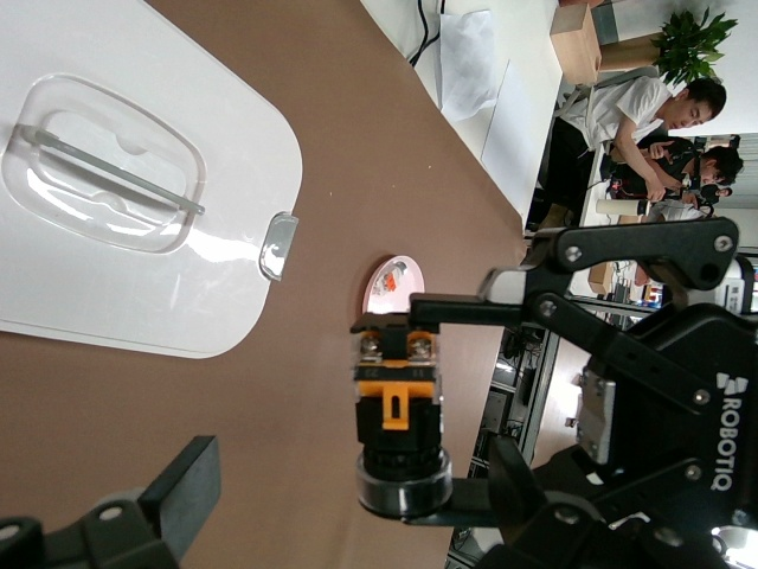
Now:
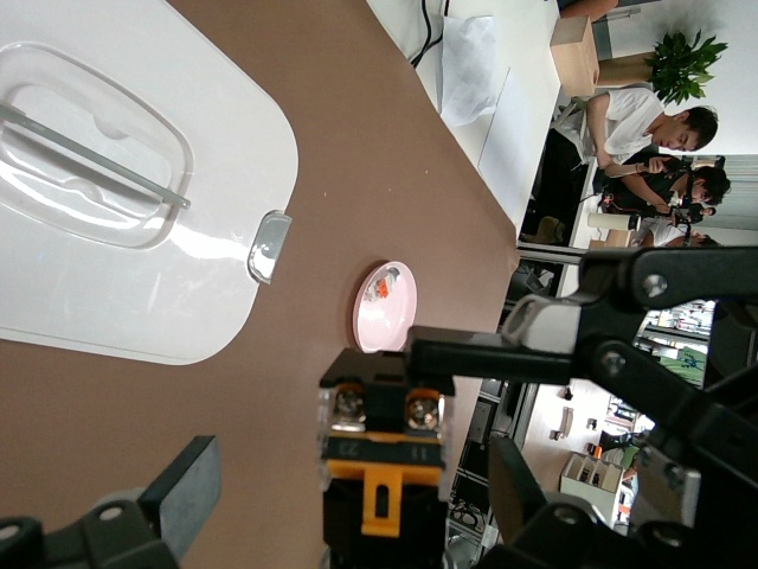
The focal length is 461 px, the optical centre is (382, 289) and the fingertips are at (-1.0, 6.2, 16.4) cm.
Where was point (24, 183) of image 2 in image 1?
[58, 198]
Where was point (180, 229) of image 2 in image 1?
[196, 233]
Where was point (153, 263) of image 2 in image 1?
[173, 265]
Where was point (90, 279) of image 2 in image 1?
[118, 282]
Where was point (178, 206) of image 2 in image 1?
[193, 213]
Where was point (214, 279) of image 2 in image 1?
[229, 278]
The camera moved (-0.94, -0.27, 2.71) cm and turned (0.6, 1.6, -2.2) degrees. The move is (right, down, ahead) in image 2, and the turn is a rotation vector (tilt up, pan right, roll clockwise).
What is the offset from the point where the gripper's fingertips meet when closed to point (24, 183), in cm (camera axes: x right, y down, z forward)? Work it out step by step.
In image 1: (58, 198)
Lens distortion: small
Without the rotation = (58, 198) rotated by (-0.6, -1.6, 2.2) degrees = (43, 188)
Shift in x = 43 − 24 = 19 px
Pixels from centre = 43 − 382 = -339 px
Depth = (focal length × move right − pixels from centre × move ahead) ÷ shift = (461 × (-0.94) − (-339) × 2.71) ÷ 19 = (-433.34 − (-918.69)) ÷ 19 = 485.35 ÷ 19 = 25.5 cm
Right of the camera ≈ -20.1 cm
Down from the camera ≈ -6.0 cm
From the fingertips = (right, down, depth) − fingertips = (-20.1, -6.0, 25.5) − (-1.0, 6.2, 16.4) = (-19.1, -12.2, 9.1) cm
If I closed now, would that point be between the fingertips? no
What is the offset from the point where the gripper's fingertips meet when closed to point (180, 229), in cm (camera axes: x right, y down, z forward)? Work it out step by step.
In image 1: (196, 233)
Lens distortion: small
Without the rotation = (196, 233) rotated by (-0.6, -1.6, 2.2) degrees = (183, 230)
Shift in x = 183 − 180 = 3 px, too small to triangulate
Depth ≈ 33.8 cm
Right of the camera = (x − centre x) × depth ÷ focal length = (180 − 382) × 33.8 ÷ 461 = -14.8 cm
Down from the camera = (y − centre y) × depth ÷ focal length = (229 − 289) × 33.8 ÷ 461 = -4.4 cm
From the fingertips = (right, down, depth) − fingertips = (-14.8, -4.4, 33.8) − (-1.0, 6.2, 16.4) = (-13.8, -10.6, 17.4) cm
If I closed now, would that point be between the fingertips? no
